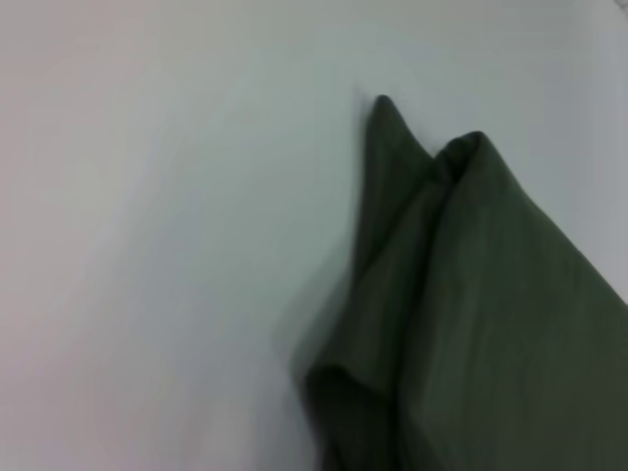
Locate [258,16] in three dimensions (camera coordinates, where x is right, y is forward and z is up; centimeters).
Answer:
(-2.3, 25.4, 9.2)

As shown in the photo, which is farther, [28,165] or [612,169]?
[612,169]

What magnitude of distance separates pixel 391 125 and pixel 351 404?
142 mm

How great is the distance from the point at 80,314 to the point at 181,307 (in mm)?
31

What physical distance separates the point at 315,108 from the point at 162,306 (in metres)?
0.125

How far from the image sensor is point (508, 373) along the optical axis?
28.8cm

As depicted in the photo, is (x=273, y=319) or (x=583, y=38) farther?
(x=583, y=38)

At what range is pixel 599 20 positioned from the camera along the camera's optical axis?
0.746m

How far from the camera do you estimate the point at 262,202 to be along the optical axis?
0.715 feet

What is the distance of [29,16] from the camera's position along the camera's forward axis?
0.174 metres

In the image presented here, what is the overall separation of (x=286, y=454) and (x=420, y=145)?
172mm

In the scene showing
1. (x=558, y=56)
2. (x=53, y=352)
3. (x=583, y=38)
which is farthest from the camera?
(x=583, y=38)

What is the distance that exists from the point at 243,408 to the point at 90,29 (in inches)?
4.98

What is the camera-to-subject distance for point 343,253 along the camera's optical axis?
24.2cm

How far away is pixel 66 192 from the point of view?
164mm

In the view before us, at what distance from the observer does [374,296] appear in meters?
0.227

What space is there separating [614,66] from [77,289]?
0.732 meters

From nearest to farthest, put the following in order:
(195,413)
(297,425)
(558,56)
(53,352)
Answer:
(53,352) < (195,413) < (297,425) < (558,56)

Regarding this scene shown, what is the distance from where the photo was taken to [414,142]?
29.8 cm

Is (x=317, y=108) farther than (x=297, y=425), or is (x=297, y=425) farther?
(x=317, y=108)

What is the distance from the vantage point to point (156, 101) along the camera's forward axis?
0.647 ft

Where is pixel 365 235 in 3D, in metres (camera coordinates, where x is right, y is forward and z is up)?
(0.022, 0.252, 0.000)

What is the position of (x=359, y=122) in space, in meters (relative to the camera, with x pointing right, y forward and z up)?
(0.021, 0.283, 0.053)
